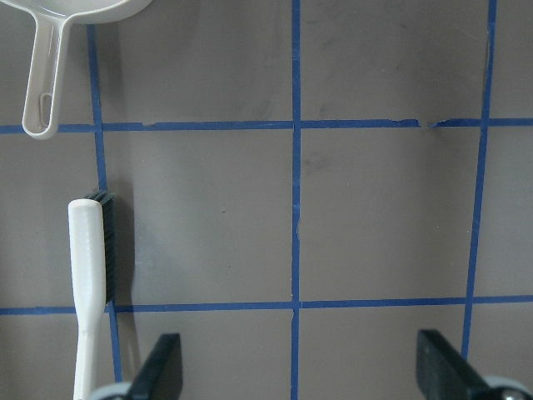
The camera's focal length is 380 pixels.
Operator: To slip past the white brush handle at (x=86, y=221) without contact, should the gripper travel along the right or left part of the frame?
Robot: right
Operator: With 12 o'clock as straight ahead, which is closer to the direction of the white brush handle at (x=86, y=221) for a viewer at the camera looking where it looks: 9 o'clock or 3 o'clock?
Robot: 9 o'clock
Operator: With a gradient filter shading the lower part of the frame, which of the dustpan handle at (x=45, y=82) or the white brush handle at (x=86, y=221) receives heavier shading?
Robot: the white brush handle
